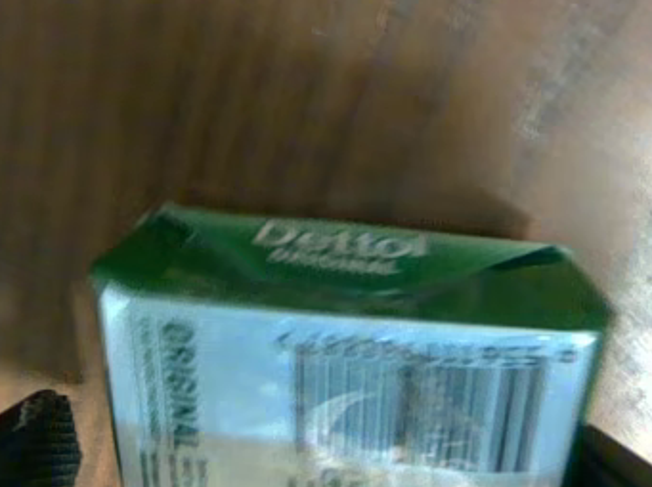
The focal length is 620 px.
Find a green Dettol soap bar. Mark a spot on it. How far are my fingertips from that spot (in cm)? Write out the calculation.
Where the fingertips would meet: at (289, 450), depth ≈ 9.5 cm
Green Dettol soap bar: at (348, 359), depth ≈ 6.5 cm
Ahead = object depth - fingertip depth = 6.5 - 9.5 = -3.0 cm
Right of the fingertips ≈ 0.6 cm
Down from the fingertips ≈ -2.1 cm
Total distance = sqrt(ahead^2 + right^2 + down^2) = sqrt((-3.0)^2 + 0.6^2 + (-2.1)^2) = 3.7 cm
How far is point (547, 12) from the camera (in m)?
0.072
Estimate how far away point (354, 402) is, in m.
0.067
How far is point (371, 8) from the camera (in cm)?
7.5
